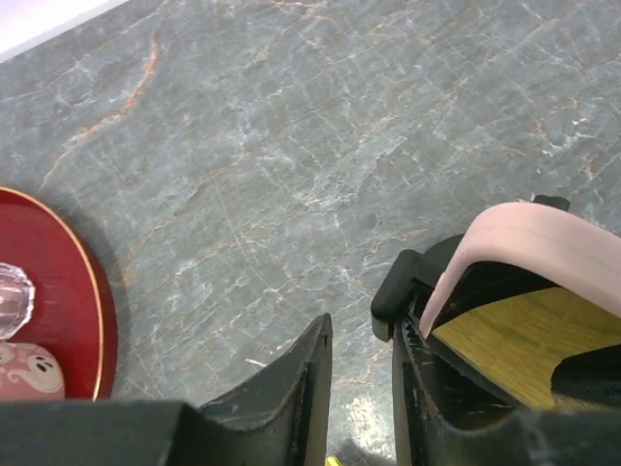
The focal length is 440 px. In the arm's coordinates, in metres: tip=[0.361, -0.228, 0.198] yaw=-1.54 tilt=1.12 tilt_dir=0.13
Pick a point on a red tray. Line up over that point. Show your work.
Red tray: at (73, 322)
Spot straight below the gripper: (412, 351)
Error right in the image: about -0.286 m
Error up in the image: about 0.027 m
Image right, in the arm's axes = (cos(yaw), sin(yaw)) = (cos(-1.54), sin(-1.54)) = (0.031, -1.000)
Image up, in the arm's axes = (-sin(yaw), cos(yaw)) = (1.000, 0.031)
Move = error right * image right + error up * image up = -0.286 * (0.031, -1.000) + 0.027 * (1.000, 0.031) = (0.018, 0.287) m
New position = tip + move = (0.361, -0.228) + (0.018, 0.287) = (0.379, 0.059) m
Distance to move = sqrt(0.018^2 + 0.287^2) = 0.288 m
Lined up to begin with (within 0.02 m)? 0.288 >= 0.02, so no
